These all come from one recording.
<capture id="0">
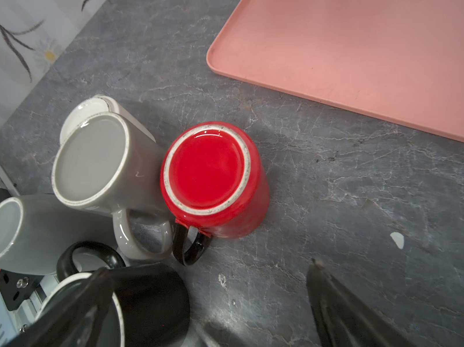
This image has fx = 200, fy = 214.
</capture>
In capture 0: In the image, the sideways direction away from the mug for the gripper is right.
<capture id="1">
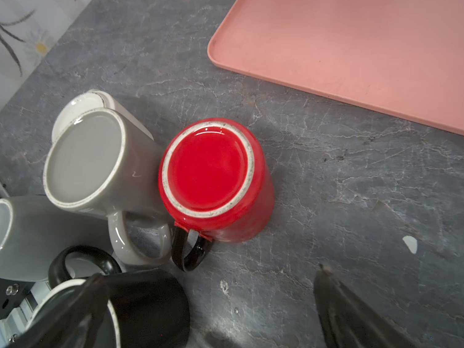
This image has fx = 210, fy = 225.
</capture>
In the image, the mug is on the left.
